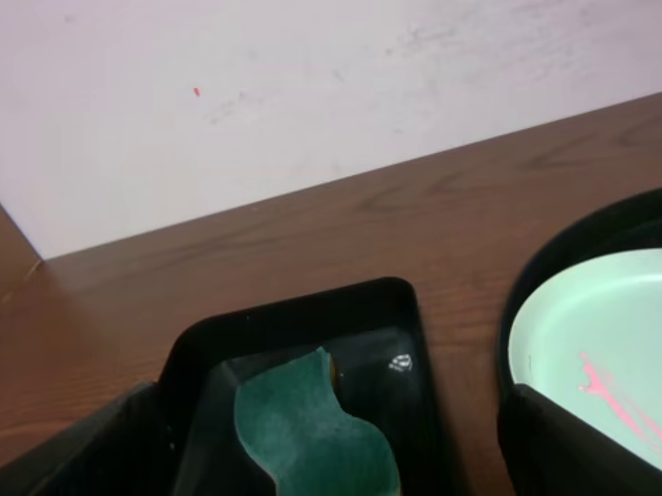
The spot at (330, 70) lies at a distance from the pale blue plate at (661, 343) of about 43.5 centimeters.
Looking through the camera, the smaller rectangular black tray at (288, 310) is about 34.9 centimeters away.
Of the green wavy sponge at (308, 434) and the spot at (330, 70), the one nearer the lens is the green wavy sponge at (308, 434).
The pale blue plate at (661, 343) has a depth from the camera of 26.0 centimeters.
Of the spot at (349, 346) and the spot at (288, 458), the one sitting further away is the spot at (349, 346).
As far as I can tell, the spot at (497, 261) is 37.6 centimeters from the camera.
Comparing how far the spot at (261, 79) and the spot at (502, 299) are from the camera, the nearer is the spot at (502, 299).
